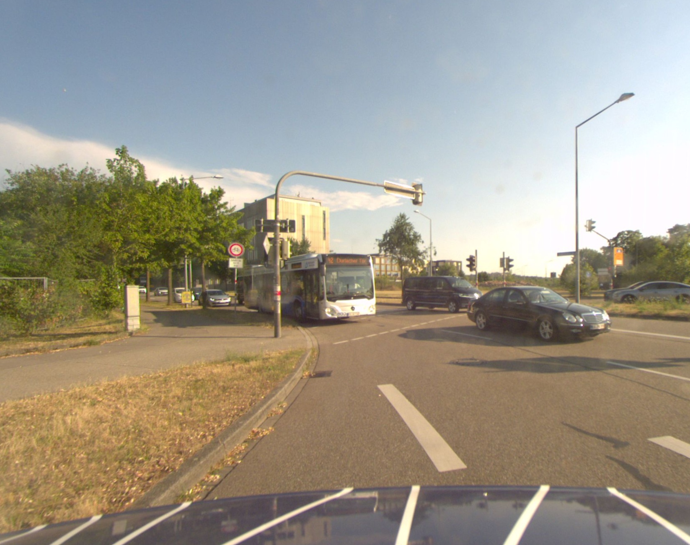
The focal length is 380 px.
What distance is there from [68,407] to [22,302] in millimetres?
9831

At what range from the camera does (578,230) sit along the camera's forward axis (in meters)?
17.9

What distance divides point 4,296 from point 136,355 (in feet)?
22.9

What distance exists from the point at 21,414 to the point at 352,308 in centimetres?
1111

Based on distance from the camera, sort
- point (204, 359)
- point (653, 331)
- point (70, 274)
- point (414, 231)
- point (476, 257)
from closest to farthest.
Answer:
point (204, 359) → point (653, 331) → point (70, 274) → point (476, 257) → point (414, 231)

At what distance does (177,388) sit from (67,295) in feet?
46.0

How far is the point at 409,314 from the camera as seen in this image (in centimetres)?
1977

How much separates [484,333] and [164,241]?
713 inches

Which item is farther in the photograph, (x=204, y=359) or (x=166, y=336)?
(x=166, y=336)

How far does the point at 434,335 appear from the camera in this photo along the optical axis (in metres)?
12.3

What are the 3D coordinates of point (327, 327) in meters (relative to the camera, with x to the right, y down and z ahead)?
(-0.50, 2.30, 16.06)

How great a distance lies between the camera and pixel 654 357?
23.3 ft

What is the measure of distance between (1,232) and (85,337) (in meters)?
5.43

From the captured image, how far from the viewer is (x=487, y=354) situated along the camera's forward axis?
8.62 meters

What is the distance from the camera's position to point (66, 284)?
18.1 metres

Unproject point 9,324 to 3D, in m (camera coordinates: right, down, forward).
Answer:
(-9.81, 1.63, 13.65)

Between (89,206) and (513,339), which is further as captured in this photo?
(89,206)

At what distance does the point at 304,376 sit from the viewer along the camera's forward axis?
745 cm

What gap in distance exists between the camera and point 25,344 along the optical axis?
500 inches

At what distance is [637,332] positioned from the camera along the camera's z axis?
1048 cm

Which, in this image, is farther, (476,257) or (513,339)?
(476,257)

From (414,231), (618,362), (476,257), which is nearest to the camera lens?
(618,362)

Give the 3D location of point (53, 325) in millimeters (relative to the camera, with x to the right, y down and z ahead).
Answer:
(-10875, 2122, 17173)
